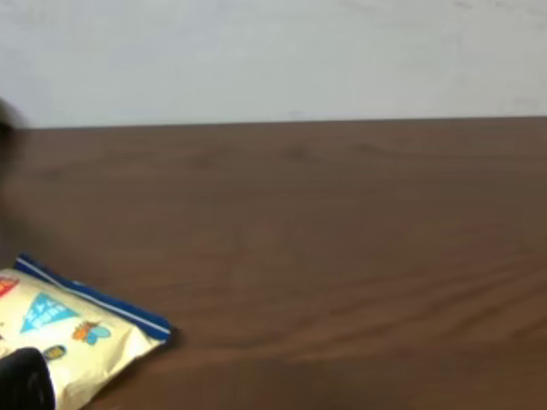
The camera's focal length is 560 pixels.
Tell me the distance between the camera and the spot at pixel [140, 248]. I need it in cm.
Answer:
42.3
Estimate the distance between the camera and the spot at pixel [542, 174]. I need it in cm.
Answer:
52.5
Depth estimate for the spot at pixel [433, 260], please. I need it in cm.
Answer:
40.8
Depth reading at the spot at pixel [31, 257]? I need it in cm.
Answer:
41.3
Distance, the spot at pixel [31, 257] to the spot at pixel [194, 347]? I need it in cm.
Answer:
15.2
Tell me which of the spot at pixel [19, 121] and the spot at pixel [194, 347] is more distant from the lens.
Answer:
spot at pixel [19, 121]
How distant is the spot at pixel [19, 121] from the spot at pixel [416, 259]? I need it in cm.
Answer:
43.3
